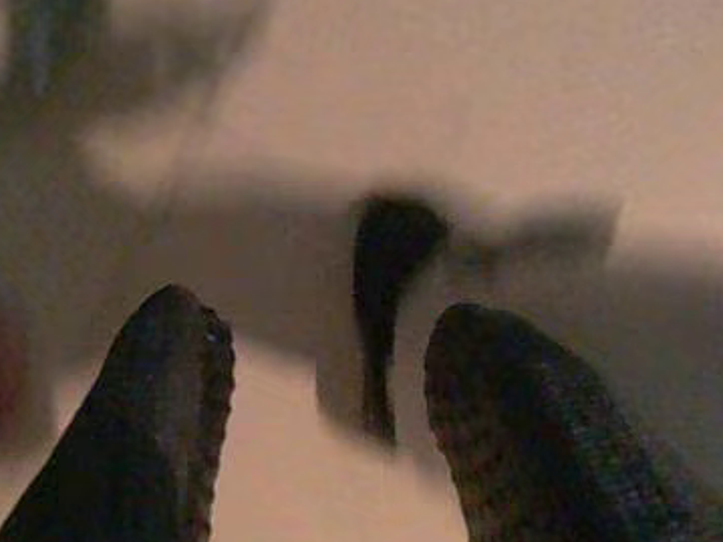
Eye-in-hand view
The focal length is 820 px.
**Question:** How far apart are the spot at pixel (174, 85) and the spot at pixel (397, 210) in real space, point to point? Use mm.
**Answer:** Just about 188 mm.

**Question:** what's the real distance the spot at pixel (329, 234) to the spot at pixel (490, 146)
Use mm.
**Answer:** Around 131 mm, point to point.

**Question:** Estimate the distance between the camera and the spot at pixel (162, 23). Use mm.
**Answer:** Around 586 mm.

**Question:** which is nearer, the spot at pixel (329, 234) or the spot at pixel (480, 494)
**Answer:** It looks like the spot at pixel (480, 494) is nearer.

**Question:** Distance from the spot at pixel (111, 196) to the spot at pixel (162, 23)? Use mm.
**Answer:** Approximately 133 mm.

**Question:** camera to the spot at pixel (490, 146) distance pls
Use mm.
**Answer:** Approximately 602 mm.

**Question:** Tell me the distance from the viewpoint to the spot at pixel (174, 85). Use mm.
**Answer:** Depth: 591 mm.

